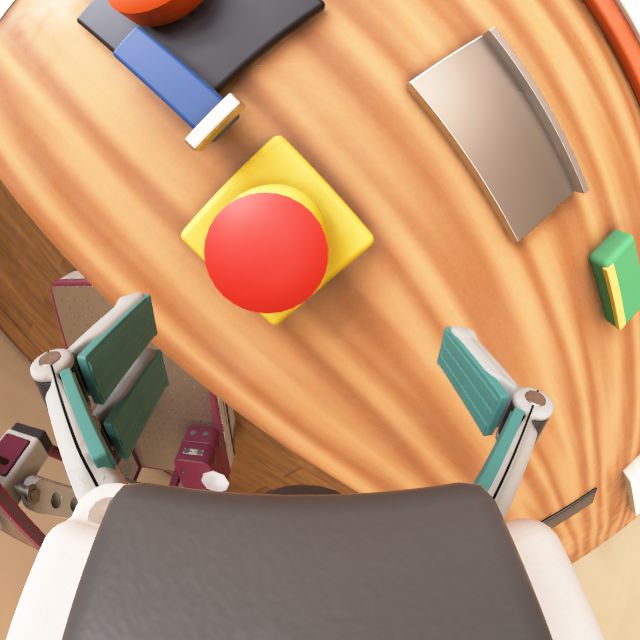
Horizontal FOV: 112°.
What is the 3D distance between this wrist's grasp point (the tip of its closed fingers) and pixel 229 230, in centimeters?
6.1

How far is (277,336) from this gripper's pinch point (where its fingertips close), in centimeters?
12.1

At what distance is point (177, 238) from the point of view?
213 mm

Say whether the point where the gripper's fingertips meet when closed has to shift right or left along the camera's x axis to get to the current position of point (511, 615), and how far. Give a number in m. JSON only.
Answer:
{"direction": "right", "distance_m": 0.020}

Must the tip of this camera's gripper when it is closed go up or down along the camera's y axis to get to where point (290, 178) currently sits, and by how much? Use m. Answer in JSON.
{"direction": "up", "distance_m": 0.092}

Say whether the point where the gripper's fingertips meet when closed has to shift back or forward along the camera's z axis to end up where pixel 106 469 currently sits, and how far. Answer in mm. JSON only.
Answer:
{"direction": "back", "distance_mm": 83}

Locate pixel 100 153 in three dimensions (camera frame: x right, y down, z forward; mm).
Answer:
(-161, -122, 180)

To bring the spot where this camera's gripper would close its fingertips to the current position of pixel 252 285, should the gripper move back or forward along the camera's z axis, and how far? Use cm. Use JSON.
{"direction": "forward", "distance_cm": 1.9}

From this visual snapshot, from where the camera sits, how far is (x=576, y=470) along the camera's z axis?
14.91 inches

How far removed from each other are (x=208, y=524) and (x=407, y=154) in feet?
0.737

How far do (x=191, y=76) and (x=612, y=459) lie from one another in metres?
0.757

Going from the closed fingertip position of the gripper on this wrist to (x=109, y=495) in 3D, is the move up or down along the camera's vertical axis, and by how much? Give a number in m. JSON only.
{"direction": "down", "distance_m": 0.019}

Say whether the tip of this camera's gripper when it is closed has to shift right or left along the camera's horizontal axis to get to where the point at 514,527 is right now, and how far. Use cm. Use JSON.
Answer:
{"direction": "right", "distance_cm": 3.7}

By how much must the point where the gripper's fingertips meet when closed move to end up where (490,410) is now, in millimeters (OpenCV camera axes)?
(64, 20, -38)

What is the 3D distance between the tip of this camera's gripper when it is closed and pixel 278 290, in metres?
0.034

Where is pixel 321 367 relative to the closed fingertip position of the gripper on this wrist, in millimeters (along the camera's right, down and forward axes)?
(9, 29, 132)

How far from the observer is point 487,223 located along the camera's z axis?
215 mm

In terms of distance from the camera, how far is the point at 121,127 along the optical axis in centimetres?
17.4

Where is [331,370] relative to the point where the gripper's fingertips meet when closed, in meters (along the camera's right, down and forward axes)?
(0.017, 0.031, 0.133)

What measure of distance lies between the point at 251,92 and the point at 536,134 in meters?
0.201
